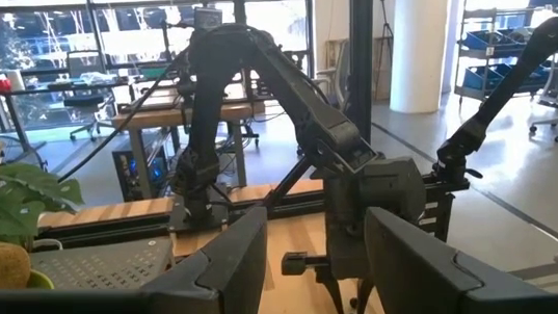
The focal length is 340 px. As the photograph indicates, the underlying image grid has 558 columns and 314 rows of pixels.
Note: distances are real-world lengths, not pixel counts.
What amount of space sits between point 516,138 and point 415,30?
173.2 cm

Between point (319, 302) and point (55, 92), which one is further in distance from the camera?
point (55, 92)

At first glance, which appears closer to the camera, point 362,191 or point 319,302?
point 362,191

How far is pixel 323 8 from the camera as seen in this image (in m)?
4.001

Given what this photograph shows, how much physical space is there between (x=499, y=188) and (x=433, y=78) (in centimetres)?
211.0

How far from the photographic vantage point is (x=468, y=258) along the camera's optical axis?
0.069m

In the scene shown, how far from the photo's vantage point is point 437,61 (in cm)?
421.4

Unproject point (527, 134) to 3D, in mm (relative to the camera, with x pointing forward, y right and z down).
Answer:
(3709, 2834, -254)

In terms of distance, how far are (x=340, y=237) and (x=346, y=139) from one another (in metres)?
0.126

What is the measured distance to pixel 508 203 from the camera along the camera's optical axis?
94.22 inches

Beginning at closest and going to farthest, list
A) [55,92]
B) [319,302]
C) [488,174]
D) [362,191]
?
[362,191], [319,302], [488,174], [55,92]

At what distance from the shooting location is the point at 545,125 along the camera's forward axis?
12.748 feet

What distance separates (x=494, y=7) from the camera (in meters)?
4.108

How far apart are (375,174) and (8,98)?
4.507 meters

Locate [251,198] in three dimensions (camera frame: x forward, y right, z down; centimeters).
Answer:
(84.3, -6.7, 10.3)

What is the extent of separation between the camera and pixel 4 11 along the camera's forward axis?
3664mm

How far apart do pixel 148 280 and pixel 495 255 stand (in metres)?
2.101

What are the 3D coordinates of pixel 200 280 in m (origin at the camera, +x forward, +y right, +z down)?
(0.061, -0.014, 0.022)

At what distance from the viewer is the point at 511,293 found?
0.178ft

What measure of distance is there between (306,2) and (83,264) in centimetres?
412.6

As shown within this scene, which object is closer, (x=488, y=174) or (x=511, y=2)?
(x=488, y=174)

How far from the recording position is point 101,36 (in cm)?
375.5

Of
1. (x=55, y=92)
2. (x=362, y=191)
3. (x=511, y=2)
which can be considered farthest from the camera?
(x=511, y=2)
